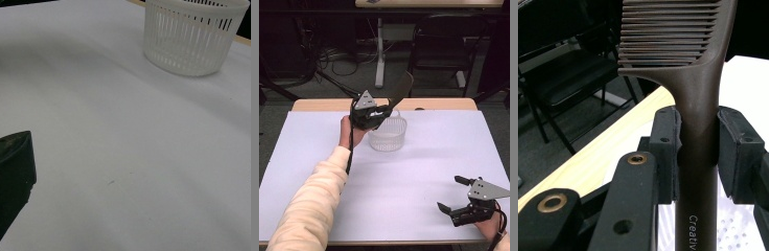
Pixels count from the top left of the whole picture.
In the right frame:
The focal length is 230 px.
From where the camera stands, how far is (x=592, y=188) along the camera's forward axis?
314mm

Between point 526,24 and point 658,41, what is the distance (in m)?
0.83

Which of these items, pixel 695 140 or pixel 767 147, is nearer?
pixel 695 140

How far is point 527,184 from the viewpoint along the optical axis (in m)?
1.24

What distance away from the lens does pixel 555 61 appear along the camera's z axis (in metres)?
1.24

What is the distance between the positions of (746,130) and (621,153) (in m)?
0.28

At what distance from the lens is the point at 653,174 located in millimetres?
68

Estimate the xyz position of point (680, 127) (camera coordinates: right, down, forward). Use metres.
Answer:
(0.016, 0.001, 0.097)

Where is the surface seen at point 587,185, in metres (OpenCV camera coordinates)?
(-0.073, 0.081, 0.321)

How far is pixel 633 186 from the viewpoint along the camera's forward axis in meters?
0.06

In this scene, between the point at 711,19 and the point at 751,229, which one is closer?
the point at 711,19

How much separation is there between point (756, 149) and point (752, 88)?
34.5cm

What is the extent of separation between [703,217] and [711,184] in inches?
0.59

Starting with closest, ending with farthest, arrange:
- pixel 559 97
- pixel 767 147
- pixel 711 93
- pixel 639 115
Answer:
pixel 711 93 → pixel 767 147 → pixel 639 115 → pixel 559 97

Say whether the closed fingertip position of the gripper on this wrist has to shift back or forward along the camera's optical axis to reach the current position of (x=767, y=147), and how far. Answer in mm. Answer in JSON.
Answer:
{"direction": "forward", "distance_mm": 164}

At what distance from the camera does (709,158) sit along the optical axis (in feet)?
0.32

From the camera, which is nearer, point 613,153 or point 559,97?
point 613,153

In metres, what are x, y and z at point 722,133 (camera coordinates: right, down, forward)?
(0.033, 0.003, 0.090)

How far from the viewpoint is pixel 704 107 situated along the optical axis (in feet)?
0.31

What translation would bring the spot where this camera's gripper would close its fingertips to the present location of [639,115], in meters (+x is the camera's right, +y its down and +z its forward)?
(-0.033, -0.020, 0.309)

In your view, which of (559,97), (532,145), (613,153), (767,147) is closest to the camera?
(767,147)

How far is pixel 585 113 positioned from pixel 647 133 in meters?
1.29

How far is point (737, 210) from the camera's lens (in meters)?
0.21

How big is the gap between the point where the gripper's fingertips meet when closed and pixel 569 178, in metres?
0.28

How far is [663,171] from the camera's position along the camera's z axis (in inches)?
3.15

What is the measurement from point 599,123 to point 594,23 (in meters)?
0.62

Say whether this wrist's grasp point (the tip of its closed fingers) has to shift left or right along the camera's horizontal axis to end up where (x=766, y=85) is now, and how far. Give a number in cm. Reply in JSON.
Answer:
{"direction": "right", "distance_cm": 18.8}
